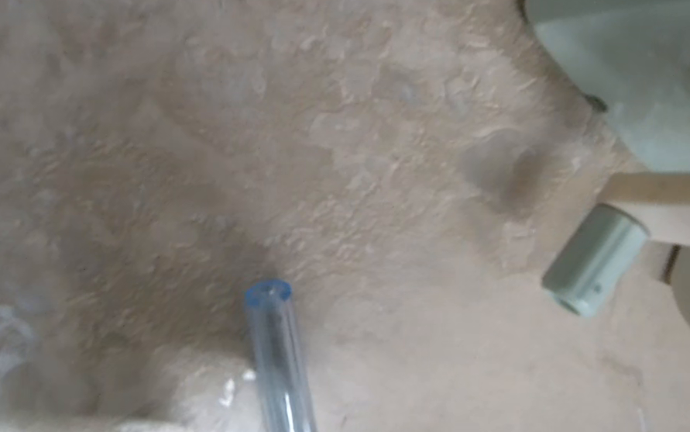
* **the spot at (x=76, y=1) z-depth:** 8.4 cm
* **the spot at (x=307, y=197) depth:** 10.6 cm
* **distance the spot at (x=497, y=237) to the spot at (x=76, y=1):** 9.8 cm
